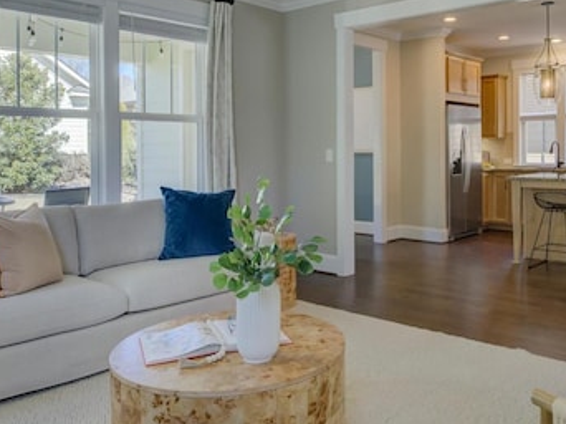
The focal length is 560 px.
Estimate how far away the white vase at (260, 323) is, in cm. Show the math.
Edge pixels: (261, 287), (261, 364)
Real size ≈ 29.1 cm
Apparent size = 364 − 287 = 77 px
Distance = focal length × real size / apparent size = 560 × 29.1 / 77 = 211.6 cm
